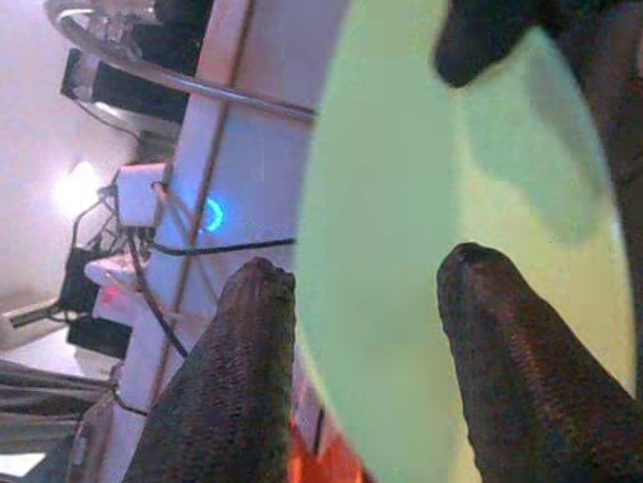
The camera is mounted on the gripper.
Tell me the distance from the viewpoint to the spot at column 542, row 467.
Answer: 2.4 inches.
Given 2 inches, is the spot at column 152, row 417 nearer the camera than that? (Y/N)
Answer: N.
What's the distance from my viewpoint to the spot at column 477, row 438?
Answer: 3.0 inches.
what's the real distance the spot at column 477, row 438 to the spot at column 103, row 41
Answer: 18.5 inches.
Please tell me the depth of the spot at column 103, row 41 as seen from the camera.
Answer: 17.4 inches.
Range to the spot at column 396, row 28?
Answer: 8.7 inches.
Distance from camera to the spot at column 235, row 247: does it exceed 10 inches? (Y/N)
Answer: Y.
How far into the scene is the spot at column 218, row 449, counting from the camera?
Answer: 2.4 inches.
